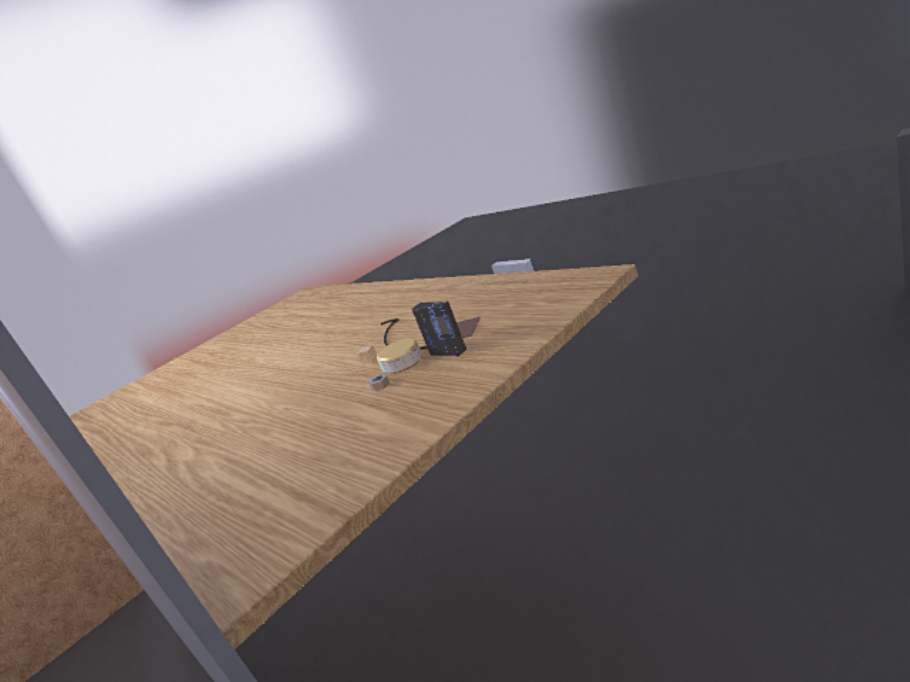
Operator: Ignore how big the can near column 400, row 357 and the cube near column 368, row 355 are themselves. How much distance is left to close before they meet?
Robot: approx. 0.052 meters
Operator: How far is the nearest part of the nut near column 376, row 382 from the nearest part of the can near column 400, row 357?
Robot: approx. 0.023 meters
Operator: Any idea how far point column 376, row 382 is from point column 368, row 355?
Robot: approx. 0.154 meters
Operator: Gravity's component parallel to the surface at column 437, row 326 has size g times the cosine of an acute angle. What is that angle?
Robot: approx. 0°
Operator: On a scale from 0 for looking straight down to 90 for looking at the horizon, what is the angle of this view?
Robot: approx. 69°
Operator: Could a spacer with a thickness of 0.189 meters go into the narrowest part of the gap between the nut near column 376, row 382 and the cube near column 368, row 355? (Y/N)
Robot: N
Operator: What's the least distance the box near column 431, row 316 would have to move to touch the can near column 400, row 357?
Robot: approx. 0.017 meters
